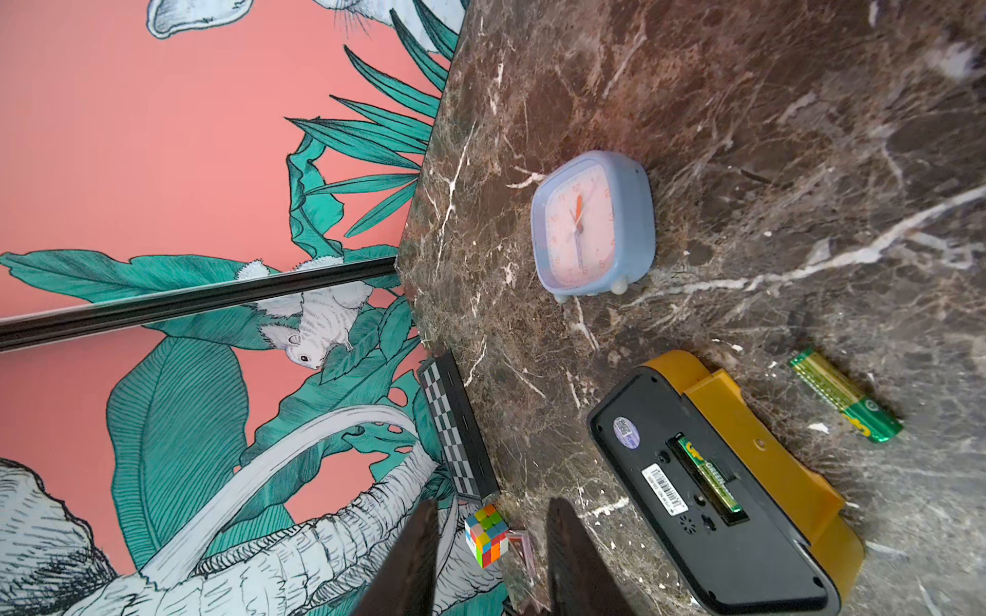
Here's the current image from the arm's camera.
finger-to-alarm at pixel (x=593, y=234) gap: 8.0 in
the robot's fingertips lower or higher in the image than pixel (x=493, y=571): higher
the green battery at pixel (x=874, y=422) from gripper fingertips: 7.7 in
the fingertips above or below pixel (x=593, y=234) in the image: below
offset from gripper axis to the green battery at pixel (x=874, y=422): right: 7.2 in, down: 1.1 in
